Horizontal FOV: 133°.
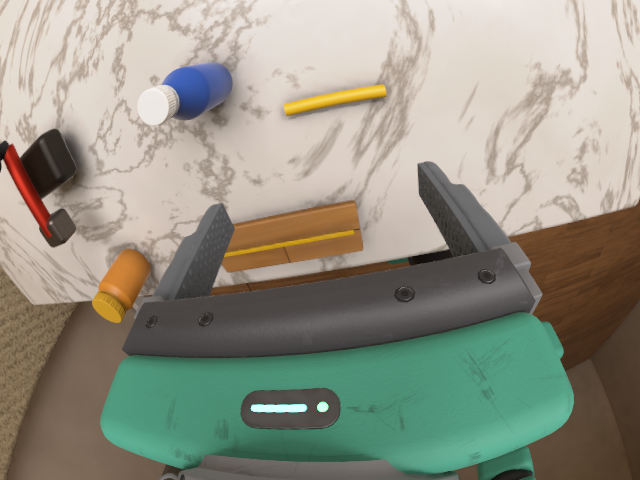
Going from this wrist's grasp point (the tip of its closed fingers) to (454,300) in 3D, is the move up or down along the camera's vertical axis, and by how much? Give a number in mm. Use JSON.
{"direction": "down", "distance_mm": 37}

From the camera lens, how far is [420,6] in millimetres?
221

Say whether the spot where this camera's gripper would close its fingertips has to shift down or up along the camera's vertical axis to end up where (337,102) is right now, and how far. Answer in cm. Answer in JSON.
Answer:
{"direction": "up", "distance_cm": 13.4}

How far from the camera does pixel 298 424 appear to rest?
0.040 meters

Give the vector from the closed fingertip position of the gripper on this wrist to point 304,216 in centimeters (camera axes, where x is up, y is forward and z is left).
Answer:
(0.9, 23.9, 2.2)

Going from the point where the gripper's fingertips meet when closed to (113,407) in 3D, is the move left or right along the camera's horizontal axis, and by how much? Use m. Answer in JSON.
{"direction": "left", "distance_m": 0.052}

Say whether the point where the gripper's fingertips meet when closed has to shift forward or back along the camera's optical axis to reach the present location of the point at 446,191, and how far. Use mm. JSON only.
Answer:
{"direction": "back", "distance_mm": 41}

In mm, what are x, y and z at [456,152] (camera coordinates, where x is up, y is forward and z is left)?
(122, 337, -190)

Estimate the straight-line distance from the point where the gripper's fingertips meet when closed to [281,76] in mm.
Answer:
218

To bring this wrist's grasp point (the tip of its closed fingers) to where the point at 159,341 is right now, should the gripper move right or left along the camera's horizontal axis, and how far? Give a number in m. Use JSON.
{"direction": "left", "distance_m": 0.044}

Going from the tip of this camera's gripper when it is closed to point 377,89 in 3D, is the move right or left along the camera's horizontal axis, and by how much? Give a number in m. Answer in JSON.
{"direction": "right", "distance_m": 0.066}

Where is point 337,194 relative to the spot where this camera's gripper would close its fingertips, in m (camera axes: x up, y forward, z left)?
(0.040, 0.232, -0.025)

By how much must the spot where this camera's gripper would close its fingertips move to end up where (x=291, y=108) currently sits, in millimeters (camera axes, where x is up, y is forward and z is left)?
(129, 142, 33)

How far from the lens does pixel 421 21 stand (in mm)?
233

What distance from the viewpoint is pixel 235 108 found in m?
0.305

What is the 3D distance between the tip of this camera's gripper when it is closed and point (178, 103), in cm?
15.1

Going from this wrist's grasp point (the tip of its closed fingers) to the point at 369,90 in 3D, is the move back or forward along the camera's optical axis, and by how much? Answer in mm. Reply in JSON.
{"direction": "forward", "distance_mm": 129}

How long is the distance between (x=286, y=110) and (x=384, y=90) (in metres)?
0.116
